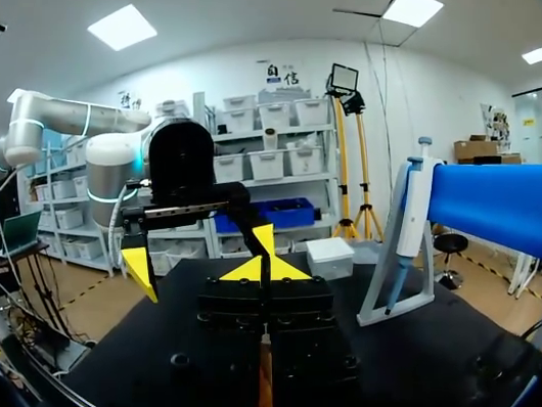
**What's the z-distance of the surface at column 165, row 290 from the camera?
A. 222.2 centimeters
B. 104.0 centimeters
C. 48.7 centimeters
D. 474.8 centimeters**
C

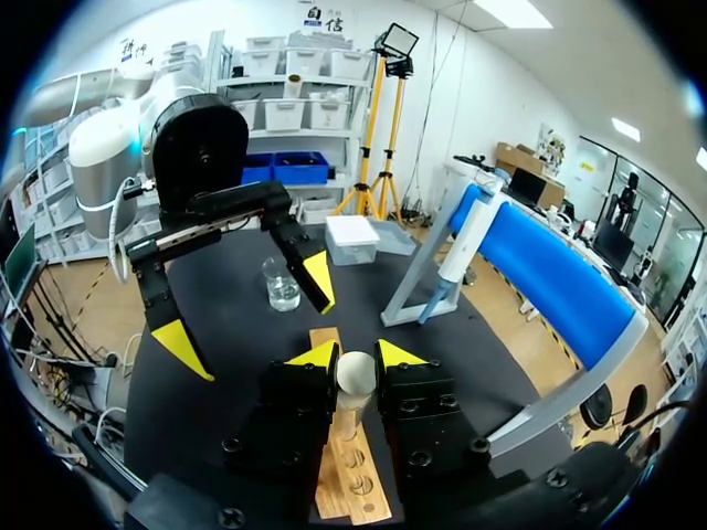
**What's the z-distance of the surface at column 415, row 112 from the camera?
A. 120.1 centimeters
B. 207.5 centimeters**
B

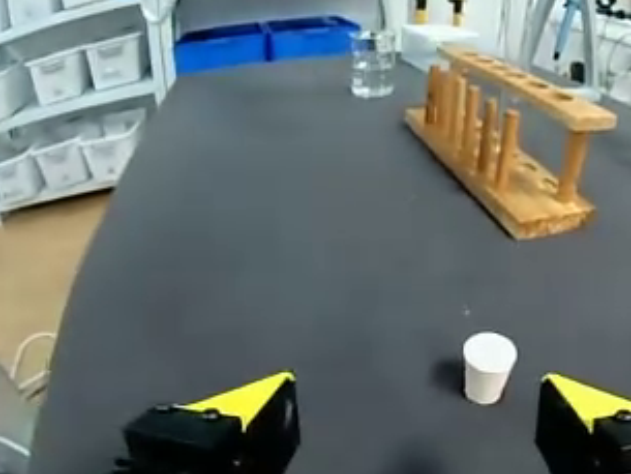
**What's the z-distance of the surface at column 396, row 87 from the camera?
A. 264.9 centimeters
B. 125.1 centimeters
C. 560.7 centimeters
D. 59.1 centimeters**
D

